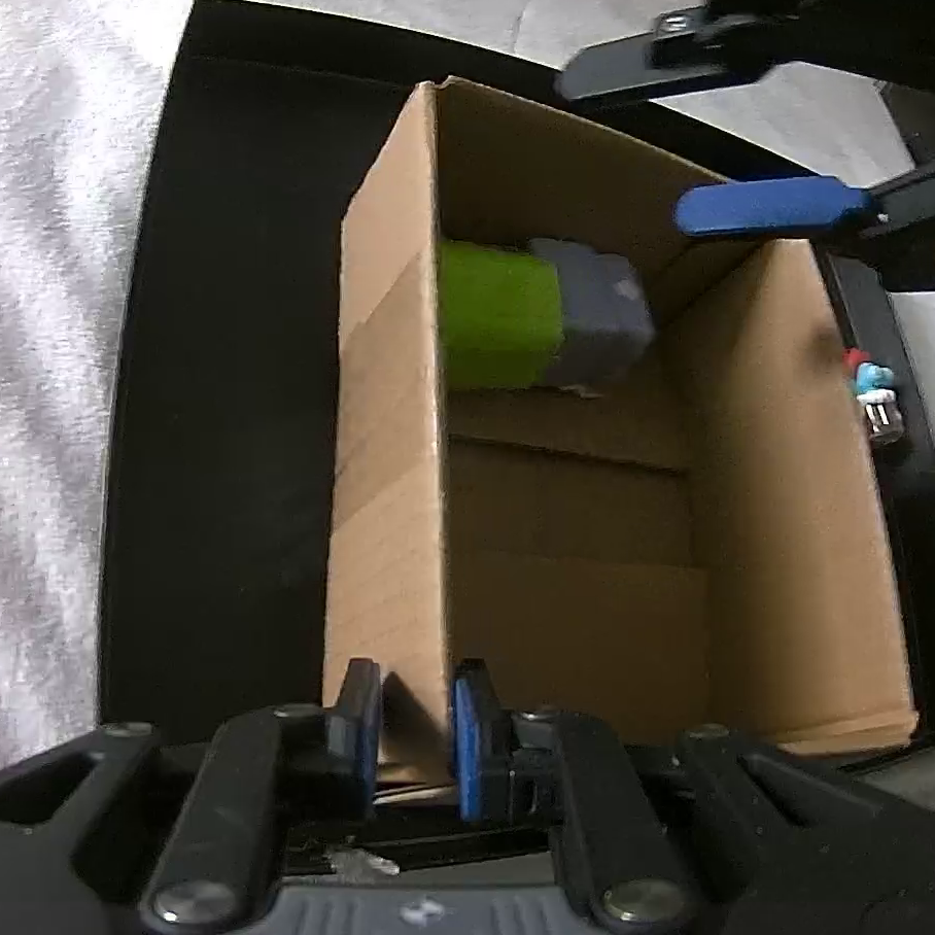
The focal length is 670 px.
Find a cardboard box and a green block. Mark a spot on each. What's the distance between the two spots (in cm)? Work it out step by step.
Cardboard box: pixel (791, 527), depth ≈ 21.7 cm
Green block: pixel (497, 315), depth ≈ 21.4 cm
Offset in the image plane ≈ 13.3 cm
Depth offset = 21.7 - 21.4 = 0.3 cm
Total distance = sqrt(offset in the image plane^2 + depth offset^2) = sqrt(13.3^2 + 0.3^2) = 13.3 cm
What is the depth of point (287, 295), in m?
0.251
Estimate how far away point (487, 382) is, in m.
0.233
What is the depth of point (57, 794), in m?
0.078
